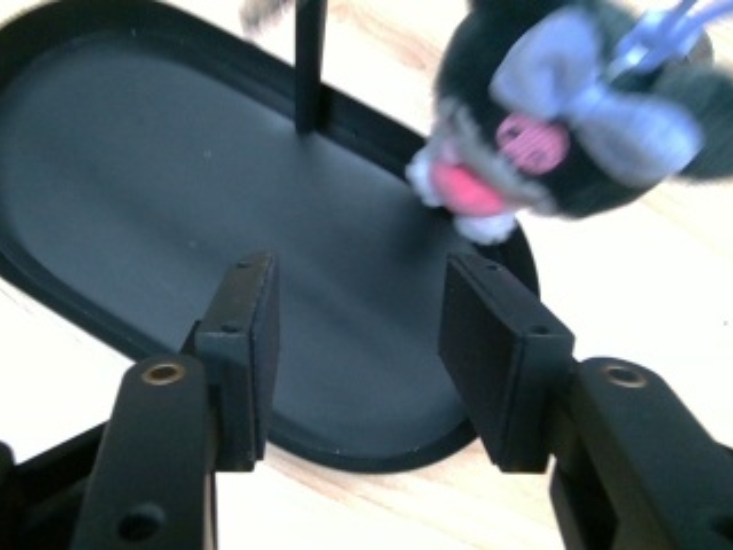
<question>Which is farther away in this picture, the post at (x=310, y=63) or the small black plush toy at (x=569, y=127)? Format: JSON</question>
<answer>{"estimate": "post"}</answer>
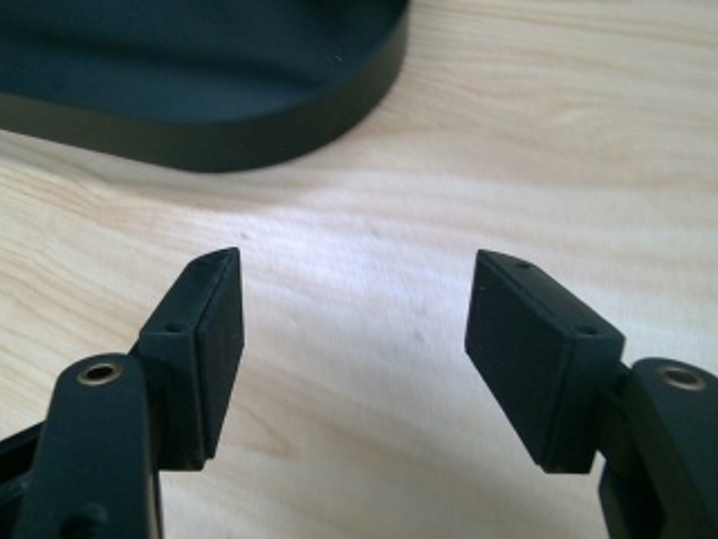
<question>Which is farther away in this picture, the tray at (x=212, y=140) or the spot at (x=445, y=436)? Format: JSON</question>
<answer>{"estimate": "tray at (x=212, y=140)"}</answer>
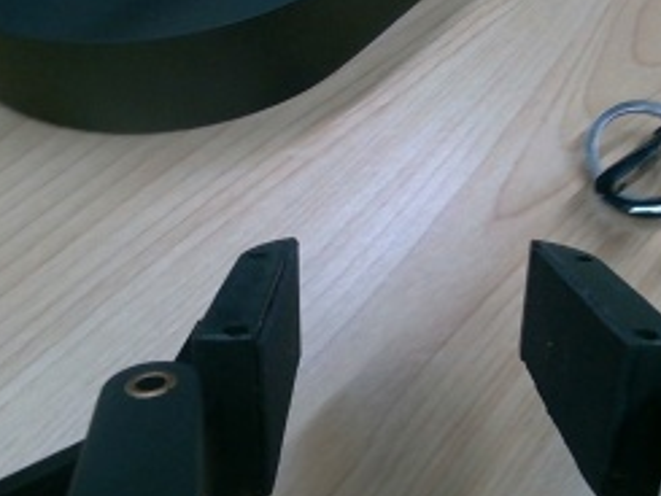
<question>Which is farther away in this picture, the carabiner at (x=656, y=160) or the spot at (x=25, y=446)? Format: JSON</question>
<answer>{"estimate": "carabiner at (x=656, y=160)"}</answer>
